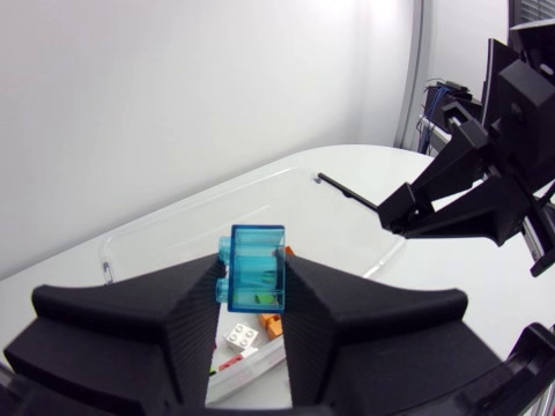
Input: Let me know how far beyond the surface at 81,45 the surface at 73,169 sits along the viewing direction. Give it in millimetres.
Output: Approximately 96 mm
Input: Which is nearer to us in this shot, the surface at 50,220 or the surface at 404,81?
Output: The surface at 50,220
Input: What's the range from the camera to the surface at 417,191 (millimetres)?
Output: Approximately 173 mm
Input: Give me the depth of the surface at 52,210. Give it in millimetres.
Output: Approximately 370 mm
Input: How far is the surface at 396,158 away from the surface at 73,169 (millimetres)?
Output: Approximately 898 mm
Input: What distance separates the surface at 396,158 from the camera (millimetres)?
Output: Approximately 812 mm
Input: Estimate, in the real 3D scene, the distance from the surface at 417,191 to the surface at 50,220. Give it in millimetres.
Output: Approximately 584 mm
